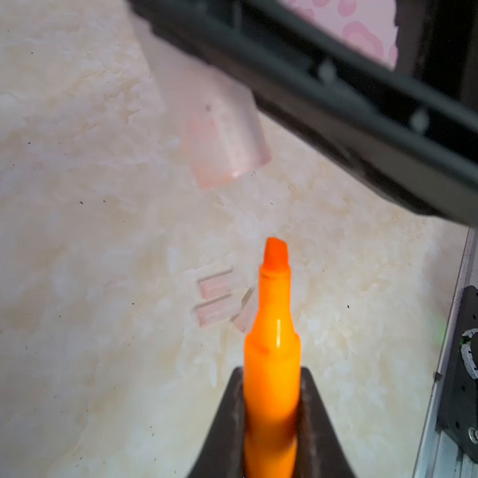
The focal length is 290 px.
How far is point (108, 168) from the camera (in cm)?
27.8
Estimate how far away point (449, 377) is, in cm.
32.2
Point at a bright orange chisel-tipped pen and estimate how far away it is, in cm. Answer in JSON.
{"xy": [267, 460], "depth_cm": 6.2}
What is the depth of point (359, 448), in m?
0.254
